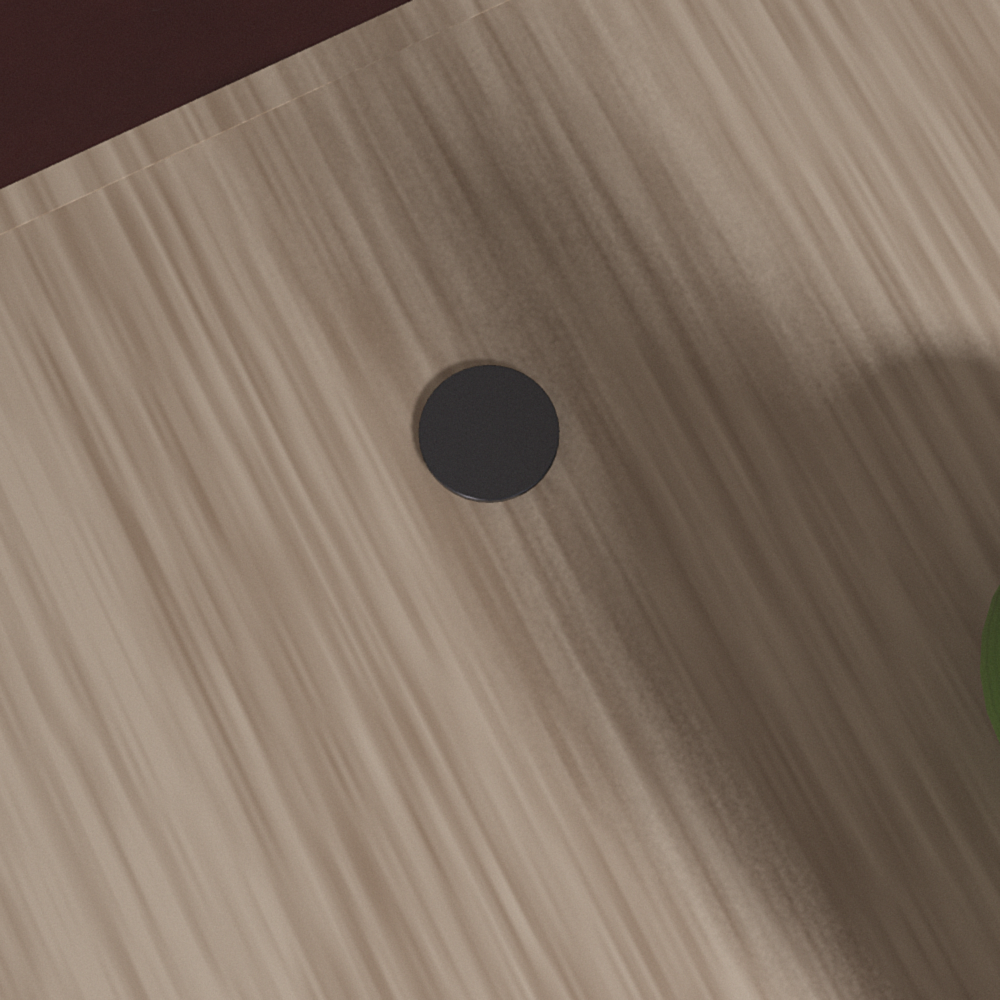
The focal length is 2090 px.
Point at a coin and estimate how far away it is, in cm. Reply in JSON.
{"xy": [489, 433], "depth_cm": 37.4}
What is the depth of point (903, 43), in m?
0.395
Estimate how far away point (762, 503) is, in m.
0.373
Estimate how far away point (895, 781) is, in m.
0.362
